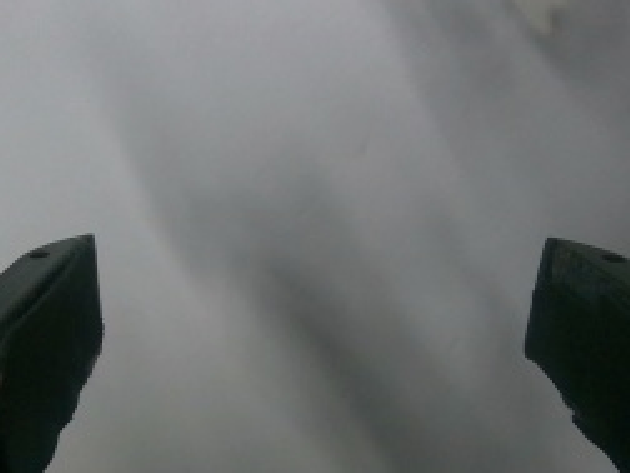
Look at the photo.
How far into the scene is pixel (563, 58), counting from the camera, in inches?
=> I'd say 4.7 inches.
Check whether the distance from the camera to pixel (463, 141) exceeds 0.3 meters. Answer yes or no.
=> No
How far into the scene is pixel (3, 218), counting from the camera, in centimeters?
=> About 13.0 centimeters.
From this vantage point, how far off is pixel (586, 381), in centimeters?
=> I'd say 8.4 centimeters.
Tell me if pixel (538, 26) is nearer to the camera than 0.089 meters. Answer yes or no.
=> No
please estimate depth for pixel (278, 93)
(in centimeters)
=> The camera is 12.2 centimeters from pixel (278, 93).
